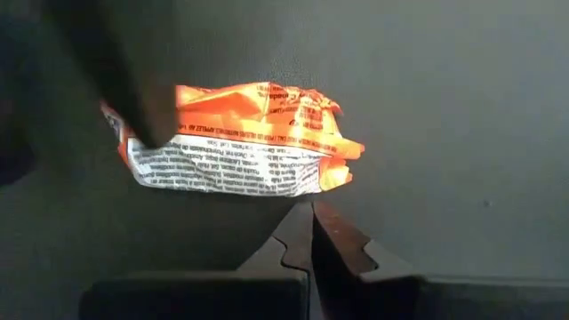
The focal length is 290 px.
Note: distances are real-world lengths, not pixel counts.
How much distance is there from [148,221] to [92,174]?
0.025 m

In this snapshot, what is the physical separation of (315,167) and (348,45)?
5.1cm

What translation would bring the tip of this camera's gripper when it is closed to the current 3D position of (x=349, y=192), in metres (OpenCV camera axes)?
(0.015, -0.006, 0.005)

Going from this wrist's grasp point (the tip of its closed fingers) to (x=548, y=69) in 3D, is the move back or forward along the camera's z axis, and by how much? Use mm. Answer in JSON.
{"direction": "forward", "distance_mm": 22}

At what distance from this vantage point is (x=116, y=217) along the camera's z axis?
0.099 metres

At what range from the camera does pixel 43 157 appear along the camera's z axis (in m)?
0.096

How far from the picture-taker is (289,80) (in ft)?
0.361

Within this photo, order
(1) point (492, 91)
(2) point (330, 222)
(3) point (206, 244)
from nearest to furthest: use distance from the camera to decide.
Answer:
(2) point (330, 222) → (3) point (206, 244) → (1) point (492, 91)

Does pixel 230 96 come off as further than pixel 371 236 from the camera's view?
No

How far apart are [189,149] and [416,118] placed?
0.296ft

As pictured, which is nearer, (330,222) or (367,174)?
(330,222)

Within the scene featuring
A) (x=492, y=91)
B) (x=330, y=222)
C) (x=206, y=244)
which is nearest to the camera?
(x=330, y=222)

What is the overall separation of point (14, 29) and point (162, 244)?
8.6cm

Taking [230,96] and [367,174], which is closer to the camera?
[230,96]

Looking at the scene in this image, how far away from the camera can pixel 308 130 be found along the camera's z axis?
0.101 m

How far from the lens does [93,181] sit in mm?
98

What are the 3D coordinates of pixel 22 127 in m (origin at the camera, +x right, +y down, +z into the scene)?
(-0.087, -0.011, 0.095)

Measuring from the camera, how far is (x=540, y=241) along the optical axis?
0.129 metres

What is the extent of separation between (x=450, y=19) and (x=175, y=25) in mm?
113

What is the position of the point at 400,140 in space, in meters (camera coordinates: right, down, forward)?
(0.047, -0.009, 0.118)

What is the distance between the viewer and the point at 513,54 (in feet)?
0.419

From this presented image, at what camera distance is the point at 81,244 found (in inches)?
3.83

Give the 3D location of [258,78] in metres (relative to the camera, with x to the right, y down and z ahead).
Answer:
(-0.010, -0.031, 0.108)

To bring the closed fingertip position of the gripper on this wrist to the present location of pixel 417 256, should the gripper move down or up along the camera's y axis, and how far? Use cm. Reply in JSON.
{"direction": "down", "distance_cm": 2.1}

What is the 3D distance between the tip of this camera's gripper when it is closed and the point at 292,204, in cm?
0.8

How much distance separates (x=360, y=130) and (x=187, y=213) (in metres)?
0.073

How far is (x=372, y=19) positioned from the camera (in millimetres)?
116
